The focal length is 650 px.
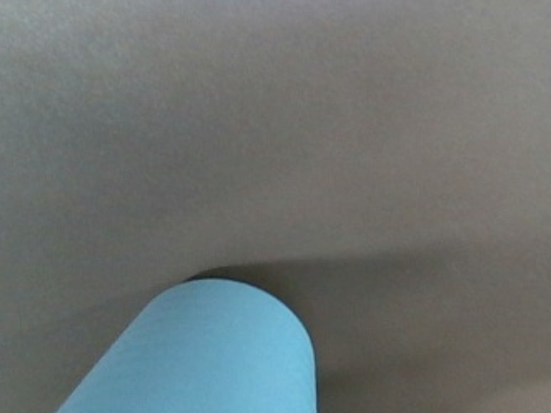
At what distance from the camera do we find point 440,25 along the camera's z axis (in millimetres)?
154

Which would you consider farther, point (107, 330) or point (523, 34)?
point (107, 330)

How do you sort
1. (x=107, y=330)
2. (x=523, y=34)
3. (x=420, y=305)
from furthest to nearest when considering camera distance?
(x=107, y=330) → (x=420, y=305) → (x=523, y=34)

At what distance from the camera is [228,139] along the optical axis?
0.573 feet

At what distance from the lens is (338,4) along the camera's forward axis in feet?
0.515

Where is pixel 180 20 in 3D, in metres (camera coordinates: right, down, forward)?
(-0.022, -0.044, 0.166)

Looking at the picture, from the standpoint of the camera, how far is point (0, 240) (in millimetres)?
200

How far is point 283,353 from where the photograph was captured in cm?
16.3

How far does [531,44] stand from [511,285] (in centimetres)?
6.6

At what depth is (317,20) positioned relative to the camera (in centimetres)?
15.9

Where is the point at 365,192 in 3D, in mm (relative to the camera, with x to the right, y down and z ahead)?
(24, -4, 173)

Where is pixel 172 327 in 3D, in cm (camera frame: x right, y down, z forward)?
(-2.5, 3.0, 16.0)

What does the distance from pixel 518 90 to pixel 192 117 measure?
0.272 feet

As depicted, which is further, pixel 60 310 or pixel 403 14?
pixel 60 310

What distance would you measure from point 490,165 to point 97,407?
110 mm

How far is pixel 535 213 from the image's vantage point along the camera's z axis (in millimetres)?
167

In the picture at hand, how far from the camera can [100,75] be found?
6.88 inches

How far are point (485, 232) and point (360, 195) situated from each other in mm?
36

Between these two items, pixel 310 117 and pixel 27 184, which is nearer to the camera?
pixel 310 117

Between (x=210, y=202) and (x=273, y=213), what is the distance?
1.8 centimetres

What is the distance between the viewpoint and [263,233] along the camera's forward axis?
0.183 meters

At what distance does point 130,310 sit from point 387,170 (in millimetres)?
90

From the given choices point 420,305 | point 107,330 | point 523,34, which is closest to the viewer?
point 523,34
